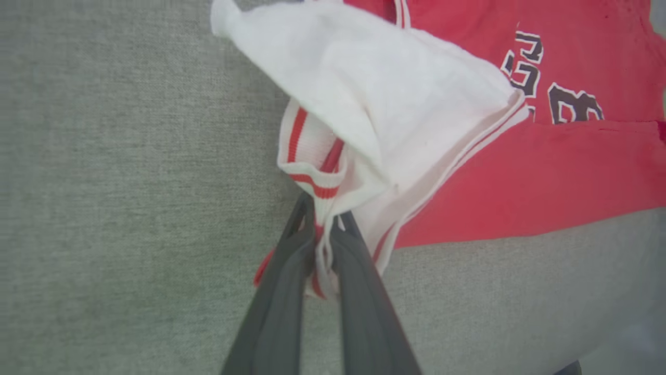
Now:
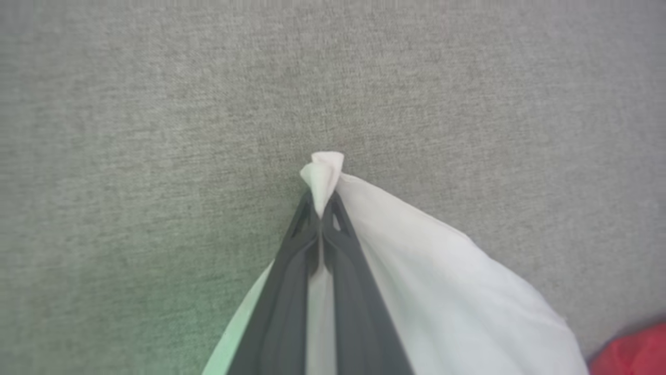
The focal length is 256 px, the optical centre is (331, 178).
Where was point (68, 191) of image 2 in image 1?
out of view
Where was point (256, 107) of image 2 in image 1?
out of view
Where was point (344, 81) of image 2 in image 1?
out of view
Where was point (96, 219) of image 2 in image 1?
out of view
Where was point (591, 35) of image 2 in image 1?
out of view
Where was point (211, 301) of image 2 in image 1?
out of view
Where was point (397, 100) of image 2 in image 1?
out of view
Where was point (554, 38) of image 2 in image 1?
out of view
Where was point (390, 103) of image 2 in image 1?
out of view
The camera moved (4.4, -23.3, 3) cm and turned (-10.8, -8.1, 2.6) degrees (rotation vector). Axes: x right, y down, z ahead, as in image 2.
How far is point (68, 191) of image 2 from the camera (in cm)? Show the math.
Same point in image 1: out of view, so can't triangulate
Estimated depth ≈ 8.0 cm
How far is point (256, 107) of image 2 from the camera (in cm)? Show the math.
Same point in image 1: out of view, so can't triangulate
Estimated depth ≈ 8.8 cm
